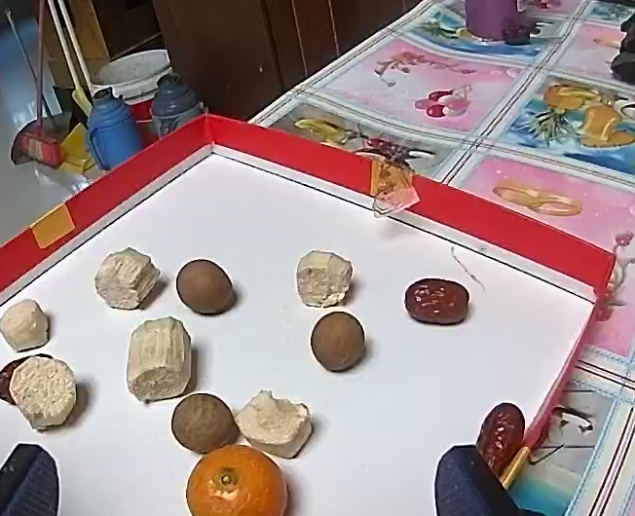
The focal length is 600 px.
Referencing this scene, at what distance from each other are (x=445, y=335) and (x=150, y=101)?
165.7 centimetres

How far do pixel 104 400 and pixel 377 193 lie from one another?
0.168m

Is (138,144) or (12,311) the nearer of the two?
(12,311)

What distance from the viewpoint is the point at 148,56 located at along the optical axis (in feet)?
6.217

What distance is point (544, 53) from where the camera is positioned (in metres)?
0.490

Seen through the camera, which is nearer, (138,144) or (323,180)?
(323,180)

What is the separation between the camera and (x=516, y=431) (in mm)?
196

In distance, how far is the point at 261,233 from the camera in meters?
0.314

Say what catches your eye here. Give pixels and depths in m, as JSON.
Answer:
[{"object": "orange", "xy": [237, 493], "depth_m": 0.174}]

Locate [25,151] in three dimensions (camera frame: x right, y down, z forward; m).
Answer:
(-1.146, -0.440, 2.163)

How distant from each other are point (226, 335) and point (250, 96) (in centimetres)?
151.0

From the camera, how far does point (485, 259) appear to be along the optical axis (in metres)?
0.285

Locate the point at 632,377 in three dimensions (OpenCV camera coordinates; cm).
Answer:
(13.4, 4.7, 22.5)

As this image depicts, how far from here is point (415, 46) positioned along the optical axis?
513 mm

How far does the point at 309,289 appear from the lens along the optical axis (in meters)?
0.262

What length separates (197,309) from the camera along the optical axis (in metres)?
0.264

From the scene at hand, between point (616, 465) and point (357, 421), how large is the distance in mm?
102

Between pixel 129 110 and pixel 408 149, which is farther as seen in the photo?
pixel 129 110
